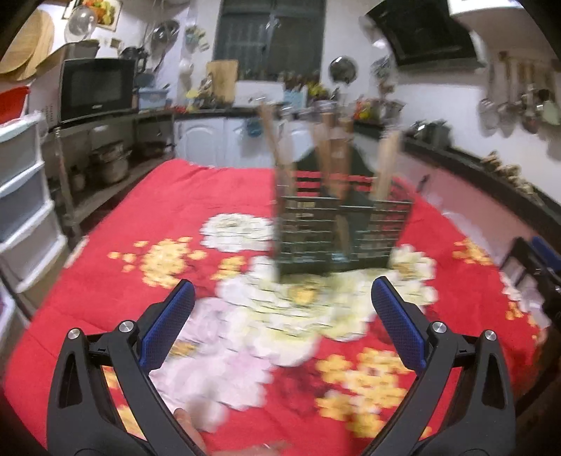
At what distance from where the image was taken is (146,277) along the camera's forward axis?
0.229 meters

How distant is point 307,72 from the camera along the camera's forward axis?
6.084ft

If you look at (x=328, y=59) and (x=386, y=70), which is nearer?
(x=386, y=70)

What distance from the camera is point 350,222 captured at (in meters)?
0.246

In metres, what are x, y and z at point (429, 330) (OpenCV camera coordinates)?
(0.058, 0.042, 0.062)

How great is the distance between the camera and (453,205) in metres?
0.467

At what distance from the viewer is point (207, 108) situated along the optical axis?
1.807 m

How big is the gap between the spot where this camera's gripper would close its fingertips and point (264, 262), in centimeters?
15.1

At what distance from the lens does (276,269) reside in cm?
25.6

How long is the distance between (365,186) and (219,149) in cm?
155.3

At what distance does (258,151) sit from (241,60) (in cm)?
119.7

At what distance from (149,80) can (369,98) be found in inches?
79.50

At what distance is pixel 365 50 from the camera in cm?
163.4

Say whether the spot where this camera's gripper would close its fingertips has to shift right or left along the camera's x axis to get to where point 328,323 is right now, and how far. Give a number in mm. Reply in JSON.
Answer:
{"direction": "right", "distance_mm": 50}

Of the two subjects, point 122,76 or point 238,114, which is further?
point 238,114

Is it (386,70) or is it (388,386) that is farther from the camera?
(386,70)

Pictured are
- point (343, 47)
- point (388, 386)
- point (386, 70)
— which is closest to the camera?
point (388, 386)

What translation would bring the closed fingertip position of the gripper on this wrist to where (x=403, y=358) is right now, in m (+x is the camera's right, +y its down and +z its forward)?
(0.051, 0.020, -0.066)

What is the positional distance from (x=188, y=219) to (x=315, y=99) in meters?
2.018

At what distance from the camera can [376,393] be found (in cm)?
13.2

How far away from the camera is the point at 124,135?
1280 millimetres

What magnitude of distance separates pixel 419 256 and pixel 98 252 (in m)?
0.519

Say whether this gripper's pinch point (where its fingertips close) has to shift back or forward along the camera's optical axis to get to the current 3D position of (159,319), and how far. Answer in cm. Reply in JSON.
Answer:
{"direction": "back", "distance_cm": 5.8}

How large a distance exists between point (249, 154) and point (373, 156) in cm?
103.1

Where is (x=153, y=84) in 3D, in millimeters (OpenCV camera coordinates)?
(-1004, -1093, 1224)

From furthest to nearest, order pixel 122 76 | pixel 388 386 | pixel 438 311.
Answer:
pixel 122 76
pixel 438 311
pixel 388 386

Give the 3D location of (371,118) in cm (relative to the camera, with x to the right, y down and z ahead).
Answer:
(63.6, -73.0, 128.8)
